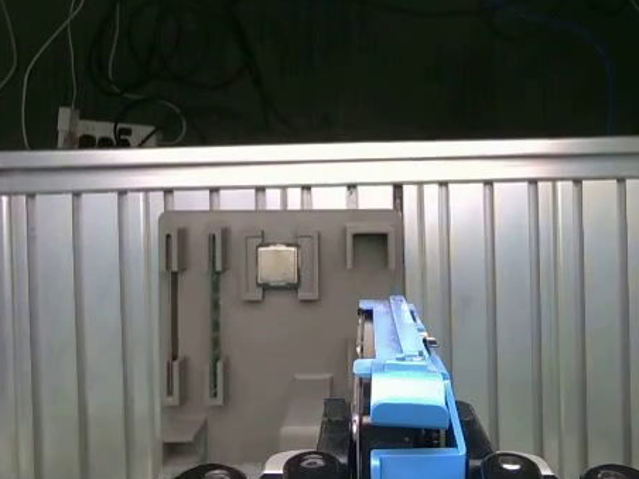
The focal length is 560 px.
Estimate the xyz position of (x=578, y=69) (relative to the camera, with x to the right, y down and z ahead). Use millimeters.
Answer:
(628, -410, 1281)

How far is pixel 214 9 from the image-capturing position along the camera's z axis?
1.318 metres

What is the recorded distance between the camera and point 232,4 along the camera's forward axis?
1315 mm

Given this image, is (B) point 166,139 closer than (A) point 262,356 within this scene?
No

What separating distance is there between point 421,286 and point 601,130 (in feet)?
3.419

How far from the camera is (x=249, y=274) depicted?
1.568 ft

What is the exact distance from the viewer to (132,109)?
134.8cm

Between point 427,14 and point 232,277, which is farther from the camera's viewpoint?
point 427,14

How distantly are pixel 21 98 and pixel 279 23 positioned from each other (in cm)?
63.7

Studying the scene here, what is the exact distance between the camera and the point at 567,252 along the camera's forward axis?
48.1 cm

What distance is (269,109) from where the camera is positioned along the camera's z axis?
132.7cm

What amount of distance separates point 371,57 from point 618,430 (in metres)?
1.028

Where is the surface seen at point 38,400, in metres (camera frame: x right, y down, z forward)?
(-0.243, 0.140, 0.514)

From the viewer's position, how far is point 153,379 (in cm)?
50.7

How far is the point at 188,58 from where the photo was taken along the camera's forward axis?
1331mm

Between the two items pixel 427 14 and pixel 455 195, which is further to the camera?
pixel 427 14

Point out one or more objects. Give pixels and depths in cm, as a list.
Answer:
- disk (405, 409): 12.9 cm
- grey fixture plate (276, 328): 48.6 cm
- ribbed metal table (593, 328): 48.3 cm

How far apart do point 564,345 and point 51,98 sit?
1.296 meters
